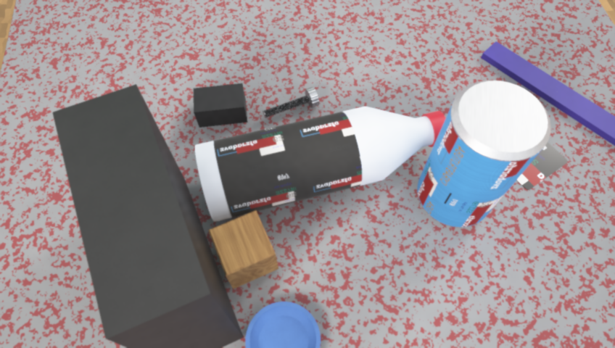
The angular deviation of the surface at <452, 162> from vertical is 0°.
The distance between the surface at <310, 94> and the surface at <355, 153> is 105 mm.
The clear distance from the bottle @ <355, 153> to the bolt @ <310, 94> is 39 mm.
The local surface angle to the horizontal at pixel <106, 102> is 0°.
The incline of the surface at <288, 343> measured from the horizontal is 0°.
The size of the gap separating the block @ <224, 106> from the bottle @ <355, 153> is 42 mm.
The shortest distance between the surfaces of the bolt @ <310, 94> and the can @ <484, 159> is 119 mm.
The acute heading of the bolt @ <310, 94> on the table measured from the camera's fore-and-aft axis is 67°.
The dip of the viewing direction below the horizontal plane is 62°.
